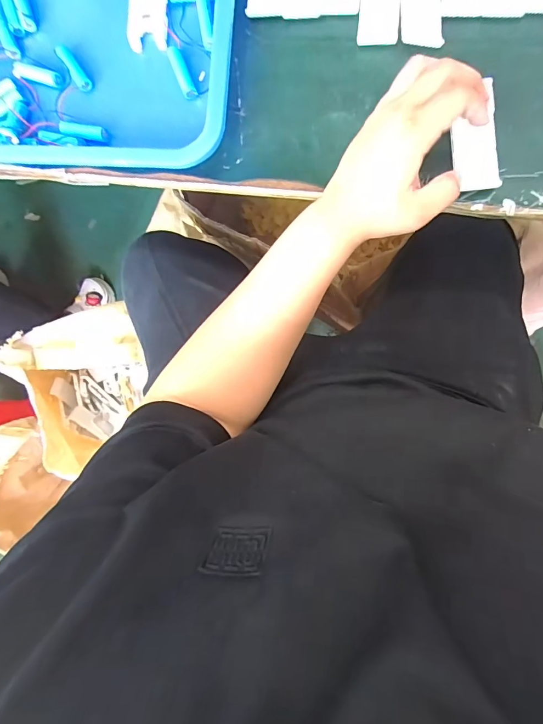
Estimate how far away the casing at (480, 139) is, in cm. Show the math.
Edges: (484, 78), (493, 189)
Real span ≈ 10.5 cm
Span in the image = √((493 - 484)² + (189 - 78)²) = 111 px
Focal length ≈ 360 px
Distance = focal length × real span / span in the image = 360 × 10.5 / 111 = 34.1 cm
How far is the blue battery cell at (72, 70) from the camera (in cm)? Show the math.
Edges: (57, 46), (89, 91)
Real span ≈ 6.0 cm
Span in the image = √((89 - 57)² + (91 - 46)²) = 55 px
Distance = focal length × real span / span in the image = 360 × 6.0 / 55 = 39.3 cm
